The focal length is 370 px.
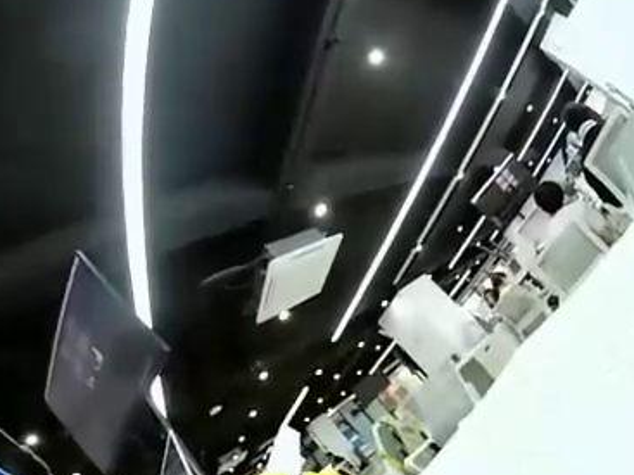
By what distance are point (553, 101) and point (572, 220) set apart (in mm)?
5561

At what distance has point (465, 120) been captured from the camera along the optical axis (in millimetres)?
4518

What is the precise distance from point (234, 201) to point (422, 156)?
2.512 m

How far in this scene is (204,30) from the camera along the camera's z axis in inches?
75.51

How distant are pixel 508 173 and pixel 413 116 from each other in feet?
4.574

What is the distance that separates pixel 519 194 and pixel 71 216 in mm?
3291

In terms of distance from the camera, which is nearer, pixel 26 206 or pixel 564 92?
pixel 26 206

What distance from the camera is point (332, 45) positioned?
2.580m

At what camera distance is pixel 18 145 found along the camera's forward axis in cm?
153.0

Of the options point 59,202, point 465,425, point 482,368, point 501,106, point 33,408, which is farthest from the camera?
point 501,106

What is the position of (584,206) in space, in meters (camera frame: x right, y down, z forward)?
(1.606, -0.281, 1.764)

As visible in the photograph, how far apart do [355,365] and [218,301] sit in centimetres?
278.6

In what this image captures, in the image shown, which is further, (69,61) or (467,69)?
(467,69)

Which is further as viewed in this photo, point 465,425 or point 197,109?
point 197,109

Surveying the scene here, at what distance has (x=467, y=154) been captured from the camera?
5115mm

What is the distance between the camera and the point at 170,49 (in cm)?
186.1

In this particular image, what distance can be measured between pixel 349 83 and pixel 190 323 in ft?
8.801

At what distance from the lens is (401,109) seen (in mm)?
3568

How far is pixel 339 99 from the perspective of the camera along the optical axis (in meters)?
2.987

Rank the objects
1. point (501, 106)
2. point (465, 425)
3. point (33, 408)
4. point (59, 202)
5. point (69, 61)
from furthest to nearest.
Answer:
point (501, 106), point (33, 408), point (59, 202), point (69, 61), point (465, 425)

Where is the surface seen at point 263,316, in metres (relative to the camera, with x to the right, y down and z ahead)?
(-0.554, 0.816, 3.665)

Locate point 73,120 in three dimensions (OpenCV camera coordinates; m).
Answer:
(-1.387, -0.775, 1.720)

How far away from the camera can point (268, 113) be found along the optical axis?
8.656ft
